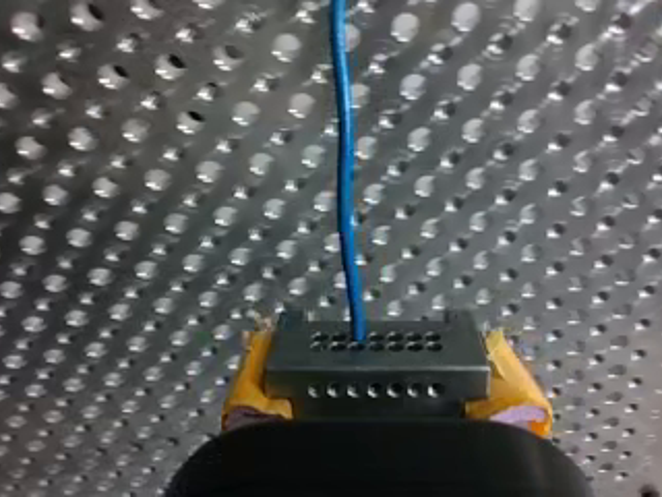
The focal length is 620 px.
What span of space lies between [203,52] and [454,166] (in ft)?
0.32

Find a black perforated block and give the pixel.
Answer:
(377, 357)

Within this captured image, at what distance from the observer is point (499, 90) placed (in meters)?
0.22

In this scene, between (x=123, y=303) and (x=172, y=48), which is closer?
(x=172, y=48)

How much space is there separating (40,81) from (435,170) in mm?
142

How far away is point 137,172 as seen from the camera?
0.24 metres

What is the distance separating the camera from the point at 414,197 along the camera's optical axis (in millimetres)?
243

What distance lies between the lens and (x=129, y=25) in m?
0.21

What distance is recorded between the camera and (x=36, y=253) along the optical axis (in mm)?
262

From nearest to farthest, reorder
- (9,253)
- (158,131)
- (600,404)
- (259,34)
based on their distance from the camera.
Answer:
(259,34) → (158,131) → (9,253) → (600,404)

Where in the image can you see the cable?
[342, 187]

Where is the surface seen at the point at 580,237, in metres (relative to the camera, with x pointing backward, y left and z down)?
(-0.253, -0.103, -0.005)

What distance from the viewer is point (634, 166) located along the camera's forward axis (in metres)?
0.23

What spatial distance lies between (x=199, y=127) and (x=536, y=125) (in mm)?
122

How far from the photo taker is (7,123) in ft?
0.75

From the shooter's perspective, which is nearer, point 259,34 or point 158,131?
point 259,34

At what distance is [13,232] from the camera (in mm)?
257

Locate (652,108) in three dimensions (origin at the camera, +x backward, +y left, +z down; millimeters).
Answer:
(-220, -115, -50)

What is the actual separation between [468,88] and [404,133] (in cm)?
2.7
